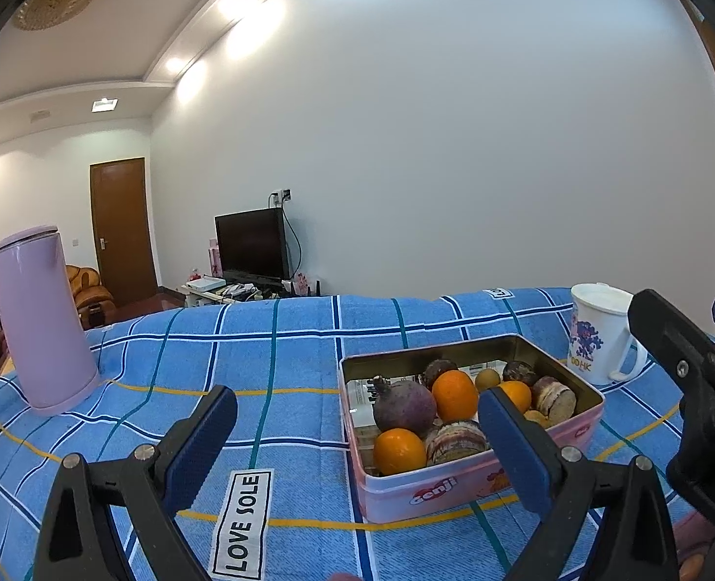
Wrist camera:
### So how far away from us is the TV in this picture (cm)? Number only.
194.6

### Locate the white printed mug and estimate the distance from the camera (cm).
x=599, y=338, 24.0 cm

